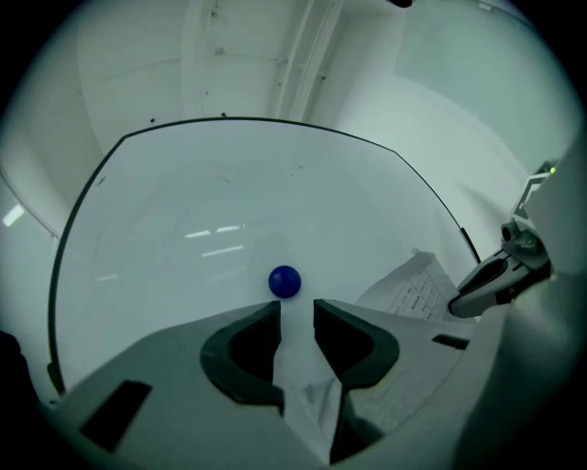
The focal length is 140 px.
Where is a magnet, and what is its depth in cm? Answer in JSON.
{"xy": [285, 282], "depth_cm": 11.4}
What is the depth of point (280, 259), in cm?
13.4
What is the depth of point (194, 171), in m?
0.167
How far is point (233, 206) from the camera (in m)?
0.153
